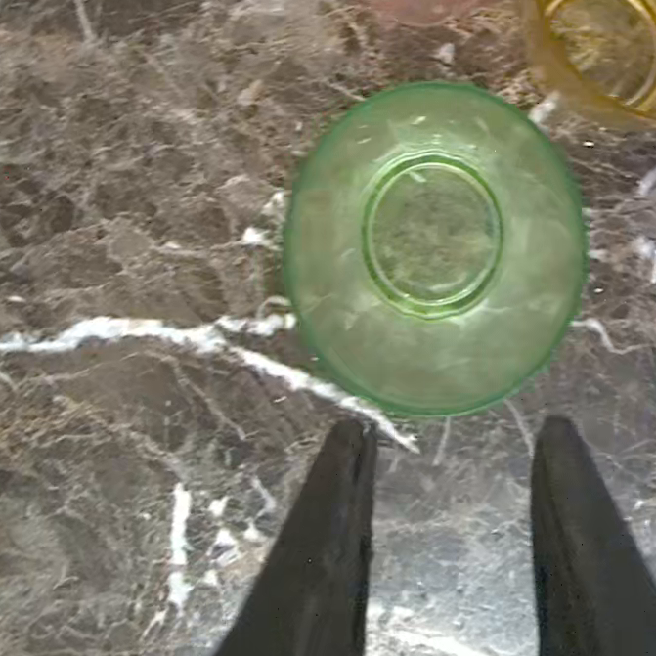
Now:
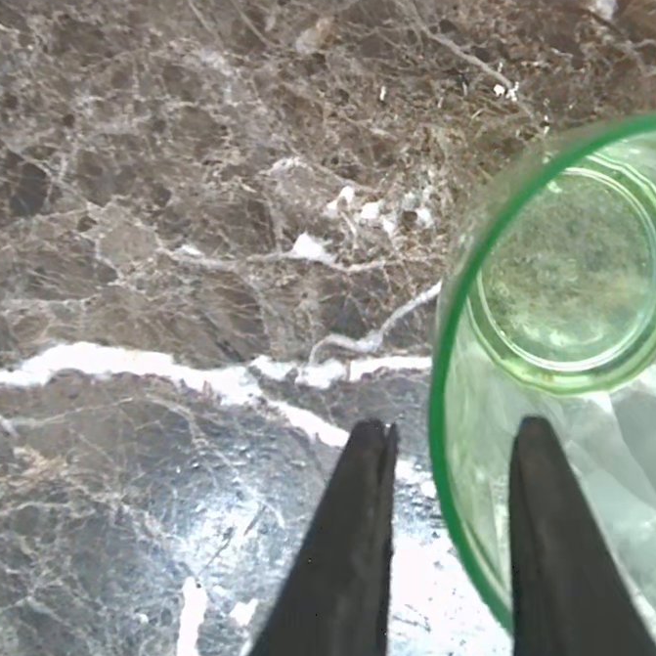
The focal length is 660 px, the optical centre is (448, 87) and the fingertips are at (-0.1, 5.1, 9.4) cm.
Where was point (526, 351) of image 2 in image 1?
[409, 295]
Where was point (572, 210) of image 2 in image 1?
[433, 193]
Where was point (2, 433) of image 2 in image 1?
[45, 386]
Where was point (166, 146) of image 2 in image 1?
[154, 175]
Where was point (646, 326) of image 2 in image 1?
[491, 269]
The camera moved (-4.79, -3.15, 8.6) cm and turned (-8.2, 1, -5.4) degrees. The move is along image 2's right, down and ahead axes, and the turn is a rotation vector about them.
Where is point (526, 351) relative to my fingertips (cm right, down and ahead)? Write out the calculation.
In image 1: (409, 295)
Lens distortion: small
With the camera's turn undone = (409, 295) rotated by (8.2, -1, 5.4) degrees = (384, 190)
Disparity in y = 190 - 351 = -161 px
Pixels from centre = 190 - 87 = 103 px
Depth = (focal length * move down - pixels from centre * move ahead) / disparity = (660 * (-3.15) - 103 * 8.6) / (-161) = (-2079 - 885.8) / (-161) = -2964.8 / (-161) = 18.4 cm
Right of the camera ~ 2.2 cm
Down from the camera ~ 6.9 cm
From the fingertips = (right, down, depth) - fingertips = (2.2, 6.9, 18.4) - (-0.1, 5.1, 9.4) = (2.3, 1.8, 9.0) cm
Would the fingertips close on that exact spot? no
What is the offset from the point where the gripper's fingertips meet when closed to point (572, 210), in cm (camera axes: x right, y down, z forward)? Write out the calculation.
In image 1: (433, 193)
Lens distortion: small
With the camera's turn undone = (433, 193) rotated by (8.2, -1, 5.4) degrees = (416, 95)
Disparity in x = 416 - 572 = -156 px
Pixels from centre = 416 - 448 = -32 px
Depth = (focal length * move right - pixels from centre * move ahead) / disparity = (660 * (-4.79) - (-32) * 8.6) / (-156) = (-3161.4 - (-275.2)) / (-156) = -2886.2 / (-156) = 18.5 cm
Right of the camera ~ 3.5 cm
Down from the camera ~ 3.2 cm
From the fingertips = (right, down, depth) - fingertips = (3.5, 3.2, 18.5) - (-0.1, 5.1, 9.4) = (3.6, -1.9, 9.1) cm
Would the fingertips close on that exact spot? no
